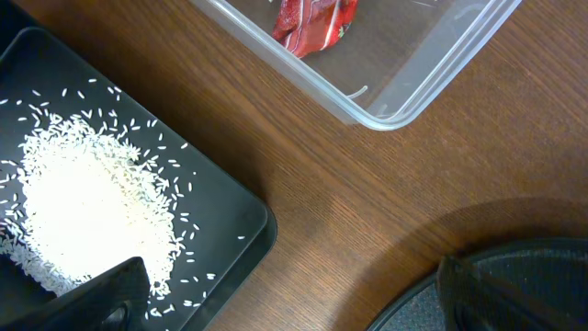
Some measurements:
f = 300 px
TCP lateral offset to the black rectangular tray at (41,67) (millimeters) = 202 left
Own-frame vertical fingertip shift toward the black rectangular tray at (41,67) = up
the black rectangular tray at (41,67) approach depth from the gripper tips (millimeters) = 175
